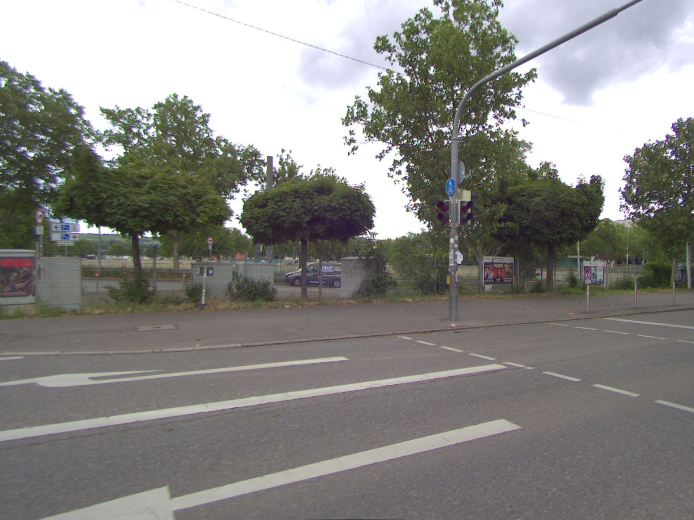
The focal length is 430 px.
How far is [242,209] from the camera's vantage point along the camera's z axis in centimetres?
1254

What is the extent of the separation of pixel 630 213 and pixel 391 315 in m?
22.9

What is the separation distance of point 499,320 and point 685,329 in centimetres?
419

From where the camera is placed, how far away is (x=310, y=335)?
827 cm

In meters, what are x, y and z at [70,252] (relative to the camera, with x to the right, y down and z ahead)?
(-6.79, -0.17, 10.70)

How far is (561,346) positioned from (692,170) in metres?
22.6

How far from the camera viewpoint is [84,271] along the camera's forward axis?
1080 cm

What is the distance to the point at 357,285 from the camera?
590 inches

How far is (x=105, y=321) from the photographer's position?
28.7 ft

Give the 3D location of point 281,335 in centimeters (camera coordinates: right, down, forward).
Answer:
(-123, 136, 801)

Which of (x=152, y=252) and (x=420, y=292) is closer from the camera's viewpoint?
(x=152, y=252)

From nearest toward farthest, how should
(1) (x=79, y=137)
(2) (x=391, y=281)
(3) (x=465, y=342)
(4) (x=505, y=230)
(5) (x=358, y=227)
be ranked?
(3) (x=465, y=342) < (1) (x=79, y=137) < (5) (x=358, y=227) < (2) (x=391, y=281) < (4) (x=505, y=230)

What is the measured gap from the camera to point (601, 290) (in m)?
19.9

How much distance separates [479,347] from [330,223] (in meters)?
6.99

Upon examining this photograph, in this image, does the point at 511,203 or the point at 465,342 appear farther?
the point at 511,203

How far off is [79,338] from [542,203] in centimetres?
1624

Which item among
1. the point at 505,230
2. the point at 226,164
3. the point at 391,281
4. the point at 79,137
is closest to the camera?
the point at 79,137

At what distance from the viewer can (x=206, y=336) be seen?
25.8 feet

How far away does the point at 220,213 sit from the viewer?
11520 millimetres

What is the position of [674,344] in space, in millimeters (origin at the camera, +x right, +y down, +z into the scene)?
(6214, 1541, 7922)

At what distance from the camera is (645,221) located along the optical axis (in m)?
24.5

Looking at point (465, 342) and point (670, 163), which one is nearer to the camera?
point (465, 342)

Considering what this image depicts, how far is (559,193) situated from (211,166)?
22.3 meters
